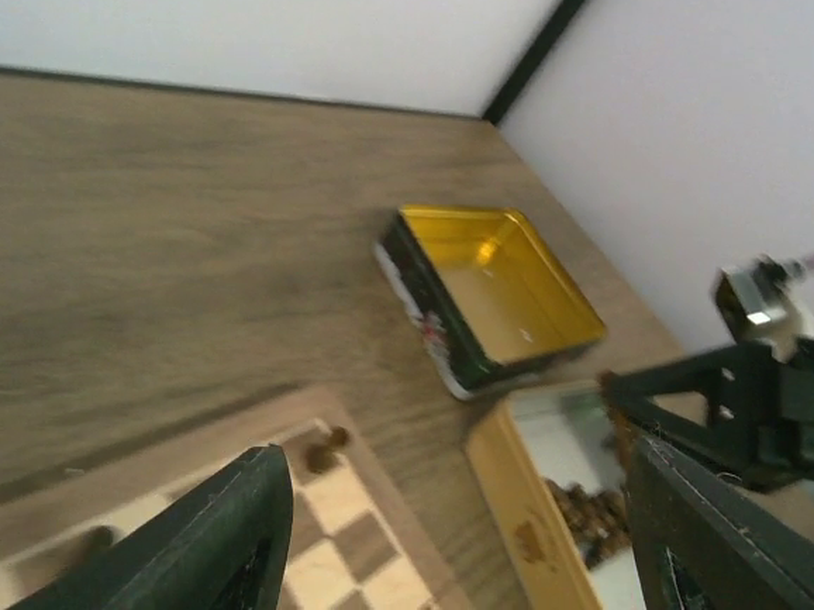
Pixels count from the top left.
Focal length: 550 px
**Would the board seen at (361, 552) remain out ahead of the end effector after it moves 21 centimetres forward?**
no

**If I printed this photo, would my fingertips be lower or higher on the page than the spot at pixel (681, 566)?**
higher

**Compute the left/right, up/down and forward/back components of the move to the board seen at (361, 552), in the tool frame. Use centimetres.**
left: 5.2 centimetres, then down: 19.0 centimetres, then forward: 13.5 centimetres

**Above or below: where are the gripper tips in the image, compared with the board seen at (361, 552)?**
above

